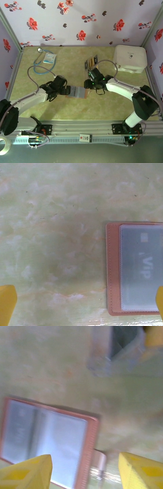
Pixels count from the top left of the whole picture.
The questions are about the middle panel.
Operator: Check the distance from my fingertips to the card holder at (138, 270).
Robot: Approx. 95 mm
